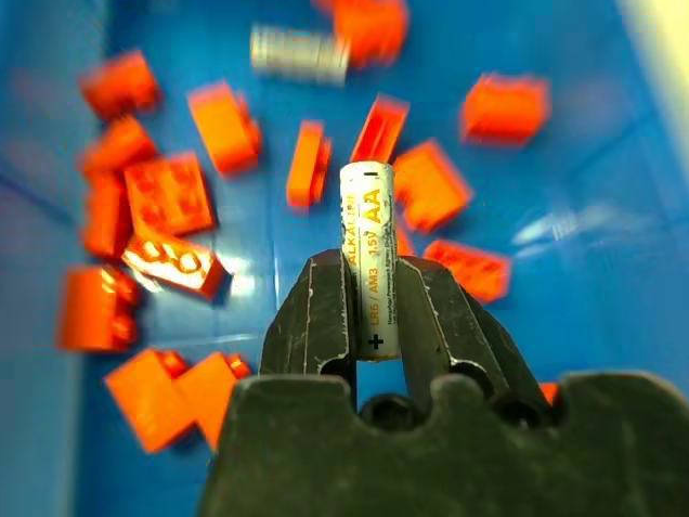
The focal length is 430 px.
### Please determine how far apart the battery at (368, 258) and the spot at (199, 223) are. Tell me briefly.
The distance is about 10.1cm.

### How far back from the lens is the battery at (368, 258)? Tell me briefly.
Looks like 9.9cm.

### Could you estimate how far the spot at (194, 461) is from the camera? Tell me briefly.
About 14.9cm from the camera.

### How far is the spot at (433, 204) from the spot at (194, 461)? Tell me briefly.
About 13.2cm, straight-line.

### Can you tell me whether the spot at (56, 332) or the spot at (569, 255) is closer to the camera? Tell me briefly.
The spot at (56, 332) is nearer.

### The spot at (340, 309) is how far from the spot at (569, 255)? Tell me briefly.
I get 14.7cm.

### What depth does the camera see the spot at (62, 449) at? Tell me briefly.
The depth is 14.6cm.

